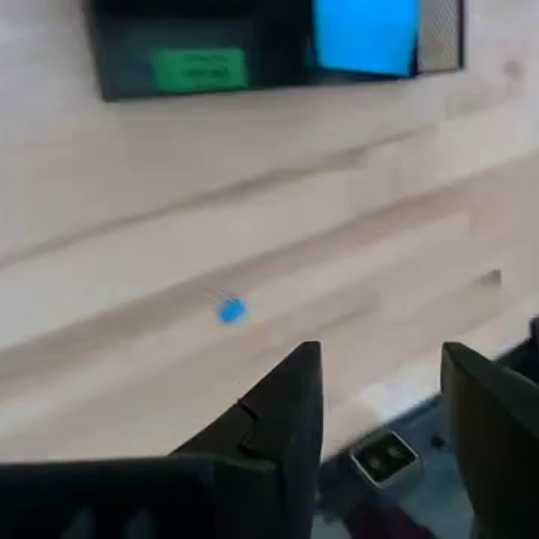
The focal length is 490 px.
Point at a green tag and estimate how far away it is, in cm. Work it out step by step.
Position in the image: (193, 69)
Edges: (155, 71), (246, 69)
Apparent size = sqrt((246 - 155)**2 + (71 - 69)**2) = 91 px
Actual size ~ 4.9 cm
Depth = focal length * actual size / apparent size = 490 * 4.9 / 91 = 26.4 cm
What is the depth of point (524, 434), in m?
0.068
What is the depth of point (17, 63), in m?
0.227
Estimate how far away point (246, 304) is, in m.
0.319
